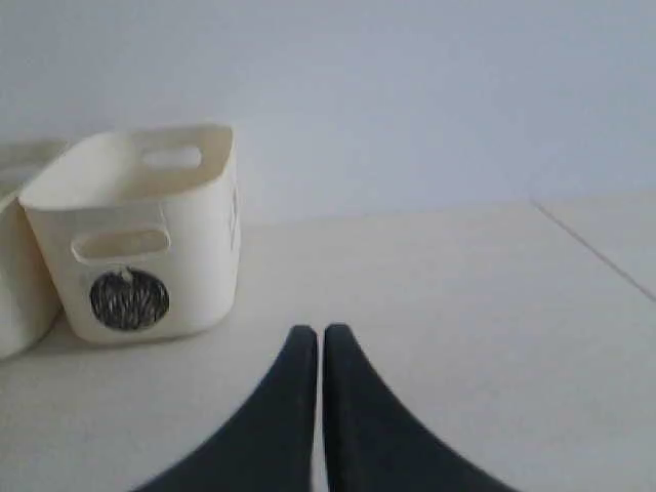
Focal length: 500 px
In this photo, of the circle bin located at [195, 246] and the spot at [401, 15], the more distant one is the spot at [401, 15].
The spot at [500, 131] and the circle bin located at [195, 246] are 0.439m apart.
The distance from the camera to the spot at [500, 131] exceeds that to the spot at [249, 451] by 0.606m.
